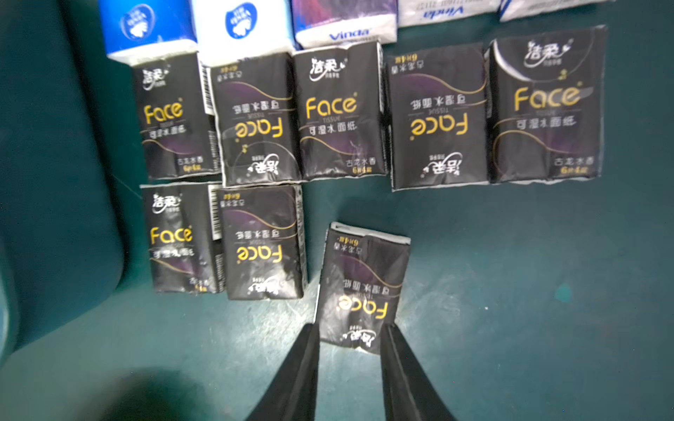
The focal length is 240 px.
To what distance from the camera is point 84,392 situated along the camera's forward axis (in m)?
0.19

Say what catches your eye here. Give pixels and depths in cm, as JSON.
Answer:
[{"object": "single black pack", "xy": [361, 288], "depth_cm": 13.0}]

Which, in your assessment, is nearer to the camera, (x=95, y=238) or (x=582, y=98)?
(x=582, y=98)

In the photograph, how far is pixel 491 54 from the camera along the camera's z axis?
0.370 feet

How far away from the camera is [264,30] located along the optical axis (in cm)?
11.7

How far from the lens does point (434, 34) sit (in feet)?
0.44

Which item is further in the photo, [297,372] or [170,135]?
[170,135]

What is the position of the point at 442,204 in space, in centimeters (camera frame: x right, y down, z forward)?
(6.2, -0.2, 14.2)

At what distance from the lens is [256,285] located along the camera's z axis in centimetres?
13.8

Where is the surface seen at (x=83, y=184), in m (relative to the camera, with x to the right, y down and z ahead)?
(-0.158, -0.013, 0.145)

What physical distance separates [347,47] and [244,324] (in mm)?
175

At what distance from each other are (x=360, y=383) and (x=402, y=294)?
0.07 metres

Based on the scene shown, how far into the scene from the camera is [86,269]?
143 millimetres

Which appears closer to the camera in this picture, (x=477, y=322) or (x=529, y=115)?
(x=529, y=115)

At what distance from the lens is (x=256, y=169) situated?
0.13m

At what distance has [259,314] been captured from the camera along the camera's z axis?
16.5 centimetres

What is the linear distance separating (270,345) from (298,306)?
0.116 ft

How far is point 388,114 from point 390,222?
5.9 centimetres
